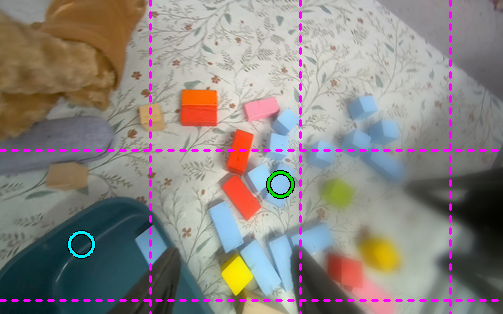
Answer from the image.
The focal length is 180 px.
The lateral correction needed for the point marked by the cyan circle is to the left.
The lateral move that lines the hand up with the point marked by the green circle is 2.5 in right.
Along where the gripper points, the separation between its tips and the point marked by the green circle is 6.4 in.
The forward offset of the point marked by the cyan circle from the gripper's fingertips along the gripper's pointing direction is 3.5 in.
